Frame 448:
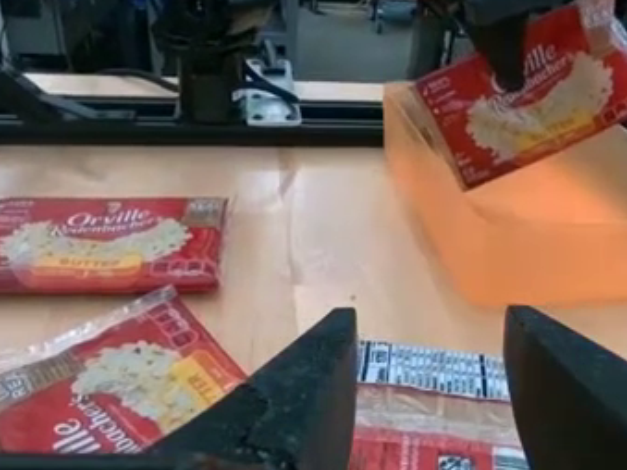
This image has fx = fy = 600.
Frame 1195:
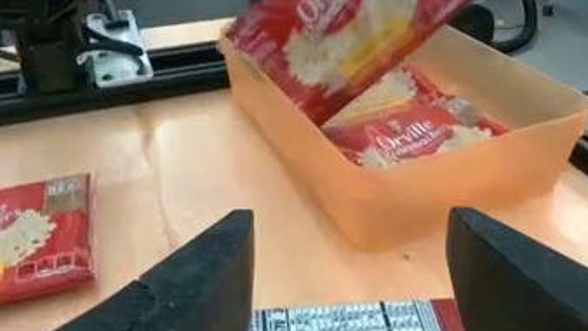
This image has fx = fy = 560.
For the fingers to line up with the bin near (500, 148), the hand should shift 112mm right.
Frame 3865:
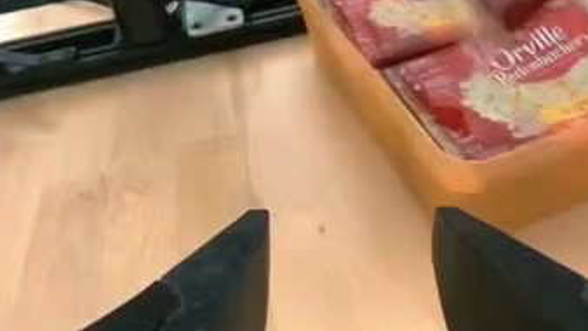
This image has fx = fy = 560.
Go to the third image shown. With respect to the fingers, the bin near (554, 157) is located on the right.
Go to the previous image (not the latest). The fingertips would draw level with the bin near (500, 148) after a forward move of 215mm.
